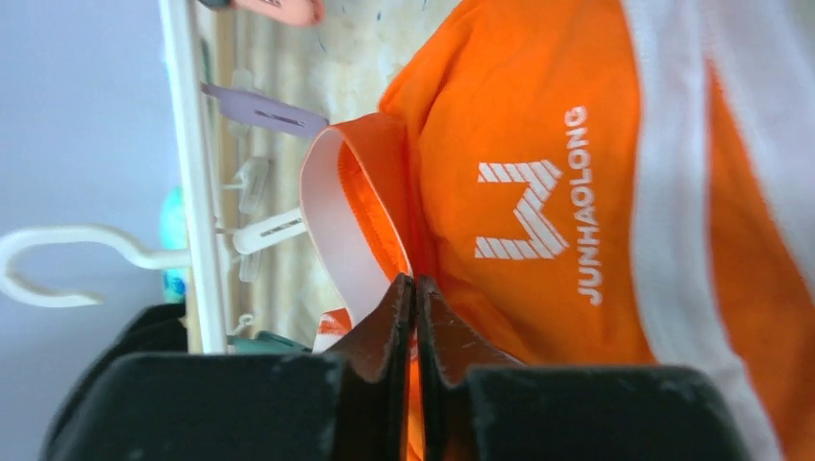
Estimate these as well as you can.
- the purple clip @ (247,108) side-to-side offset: Left: 9 cm
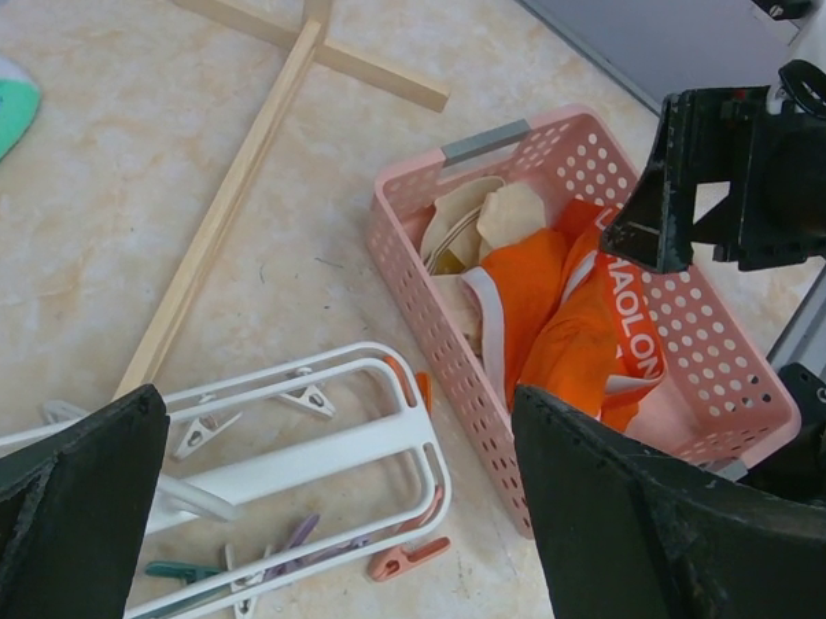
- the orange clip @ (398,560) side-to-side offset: Right: 4 cm
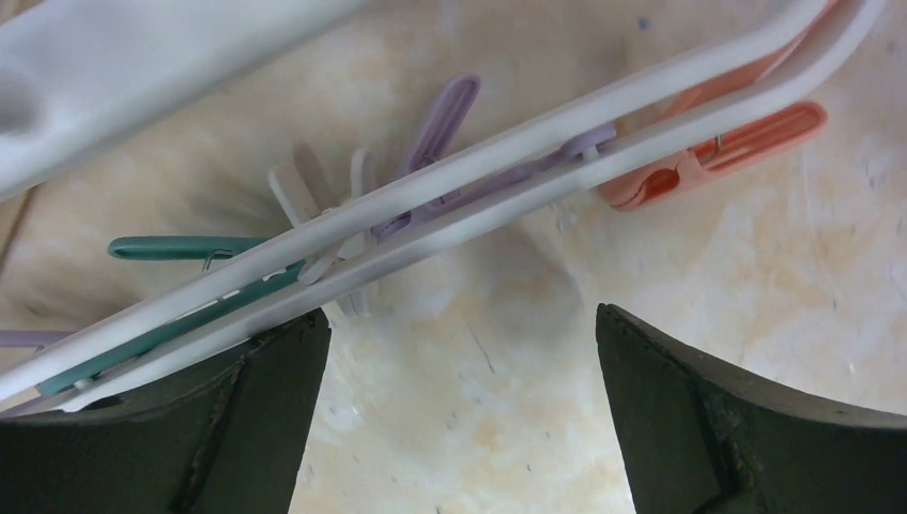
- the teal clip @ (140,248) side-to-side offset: Left: 11 cm
